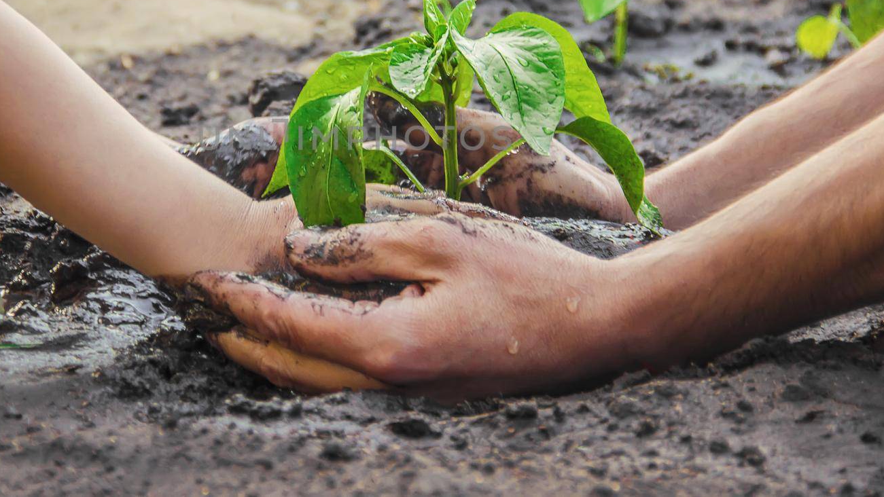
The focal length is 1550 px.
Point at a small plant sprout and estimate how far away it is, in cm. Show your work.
Pixel: (445, 78)
Edge pixels: (285, 136), (595, 84)
Size in pixels = √((595 − 285)² + (136 − 84)²) = 314 px
True size ≈ 13.5 cm
Distance from the camera = focal length × true size / size in pixels = 1550 × 13.5 / 314 = 66.6 cm
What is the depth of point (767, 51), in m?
1.011
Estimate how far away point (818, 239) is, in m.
0.622
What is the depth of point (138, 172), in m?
0.667
